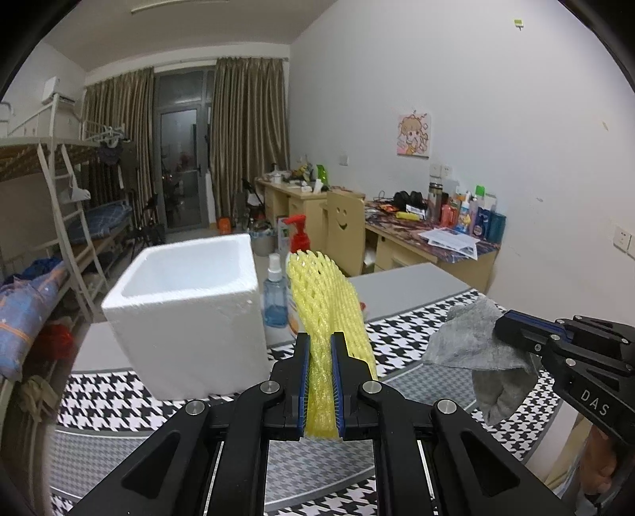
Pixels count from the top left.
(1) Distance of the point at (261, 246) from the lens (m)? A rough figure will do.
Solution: About 2.5 m.
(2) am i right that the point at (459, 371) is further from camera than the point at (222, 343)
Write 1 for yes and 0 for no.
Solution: 1
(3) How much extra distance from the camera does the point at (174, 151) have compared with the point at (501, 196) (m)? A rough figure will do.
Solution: About 1.9 m.
